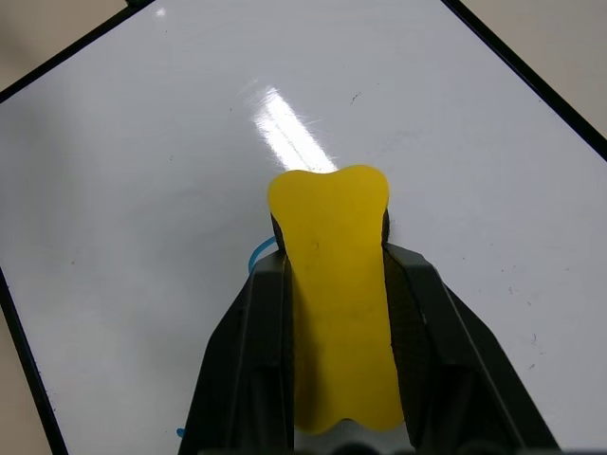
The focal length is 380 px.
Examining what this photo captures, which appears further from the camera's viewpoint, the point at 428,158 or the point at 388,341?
the point at 428,158

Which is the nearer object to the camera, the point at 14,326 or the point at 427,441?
the point at 427,441

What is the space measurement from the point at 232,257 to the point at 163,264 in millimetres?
26

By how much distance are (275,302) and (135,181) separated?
96mm

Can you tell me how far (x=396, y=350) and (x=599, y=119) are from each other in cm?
11.4

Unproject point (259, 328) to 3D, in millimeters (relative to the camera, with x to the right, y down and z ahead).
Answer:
(-7, 18, 67)

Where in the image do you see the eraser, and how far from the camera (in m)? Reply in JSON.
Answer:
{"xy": [334, 314], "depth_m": 0.090}

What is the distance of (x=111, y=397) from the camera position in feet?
0.413

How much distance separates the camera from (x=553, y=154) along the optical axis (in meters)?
0.127

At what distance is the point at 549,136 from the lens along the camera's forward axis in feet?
0.421

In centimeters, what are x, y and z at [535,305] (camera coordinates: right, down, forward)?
(7.4, 2.4, 11.5)

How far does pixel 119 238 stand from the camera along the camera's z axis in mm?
139

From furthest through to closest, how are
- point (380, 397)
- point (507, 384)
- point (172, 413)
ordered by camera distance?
point (172, 413), point (380, 397), point (507, 384)

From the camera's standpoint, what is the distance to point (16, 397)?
0.130 m

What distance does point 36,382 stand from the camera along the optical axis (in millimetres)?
130

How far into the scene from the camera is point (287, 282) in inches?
3.42

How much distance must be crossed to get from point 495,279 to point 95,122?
0.528ft

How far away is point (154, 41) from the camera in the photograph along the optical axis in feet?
0.515
